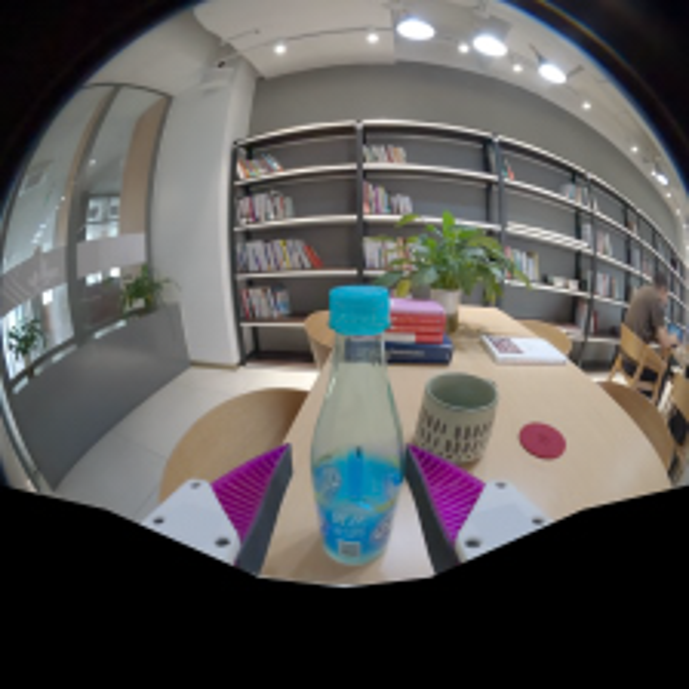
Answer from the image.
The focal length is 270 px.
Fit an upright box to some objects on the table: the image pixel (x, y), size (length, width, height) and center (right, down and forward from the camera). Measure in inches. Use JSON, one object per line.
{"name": "clear bottle", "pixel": [358, 450], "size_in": [2.2, 1.3, 8.8], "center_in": [0.3, 3.4, 5.9]}

